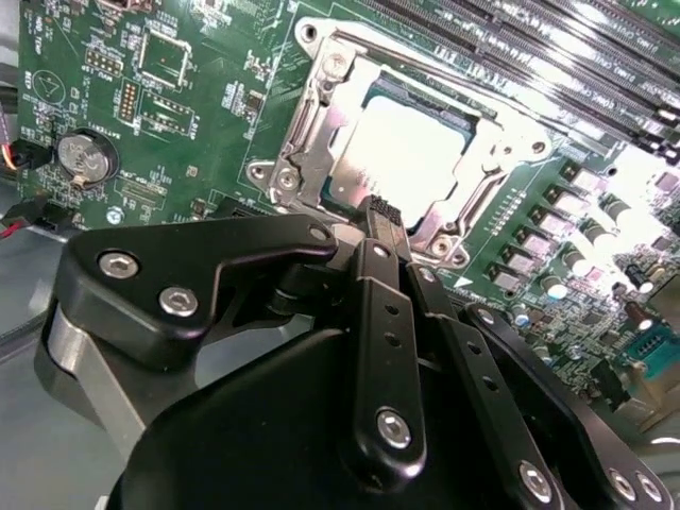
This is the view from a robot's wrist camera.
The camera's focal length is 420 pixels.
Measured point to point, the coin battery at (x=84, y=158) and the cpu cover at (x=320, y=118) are 9.7 cm apart.
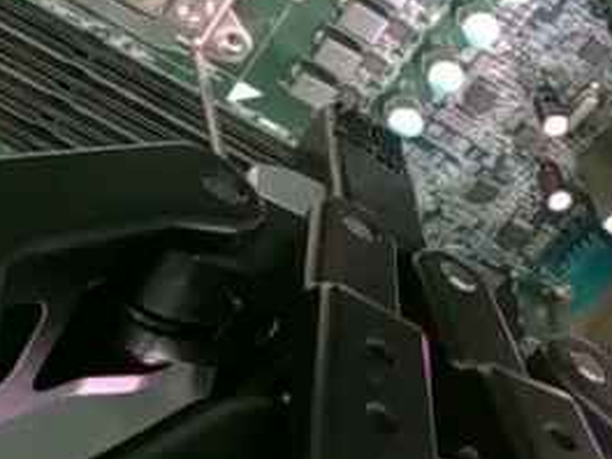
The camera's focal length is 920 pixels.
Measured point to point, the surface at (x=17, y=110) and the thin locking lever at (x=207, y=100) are 4.9 cm apart.
